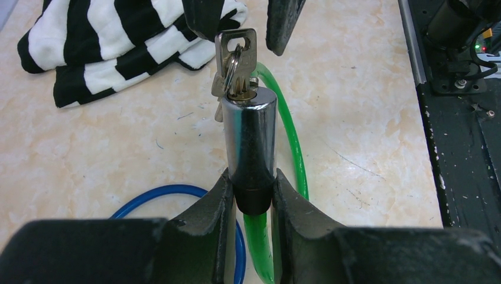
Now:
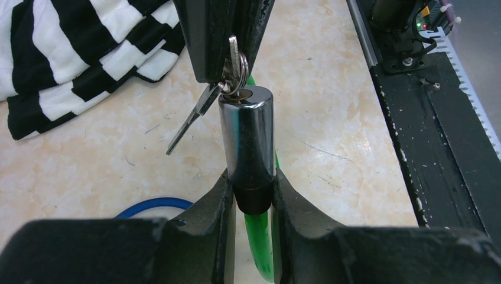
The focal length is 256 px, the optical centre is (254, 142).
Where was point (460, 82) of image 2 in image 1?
out of view
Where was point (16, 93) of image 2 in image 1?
[64, 64]
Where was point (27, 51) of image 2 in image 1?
[80, 25]
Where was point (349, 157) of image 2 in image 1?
[382, 174]
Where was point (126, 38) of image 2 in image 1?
[173, 24]
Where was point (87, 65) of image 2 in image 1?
[132, 45]
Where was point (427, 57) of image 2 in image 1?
[483, 82]
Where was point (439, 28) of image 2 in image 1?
[499, 53]
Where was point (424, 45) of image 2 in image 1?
[482, 68]
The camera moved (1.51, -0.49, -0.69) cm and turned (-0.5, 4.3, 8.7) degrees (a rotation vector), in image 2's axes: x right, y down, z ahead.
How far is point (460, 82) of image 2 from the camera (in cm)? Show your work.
Same point in image 1: out of view, so can't triangulate
Depth ~ 36.6 cm
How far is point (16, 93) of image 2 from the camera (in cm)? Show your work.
Same point in image 1: (64, 64)
Lens distortion: small
With the camera's turn undone = (64, 64) rotated by (0.5, -4.3, -8.7) degrees = (21, 90)
Shift in x = 21 - 16 = 5 px, too small to triangulate
Depth ~ 38.1 cm
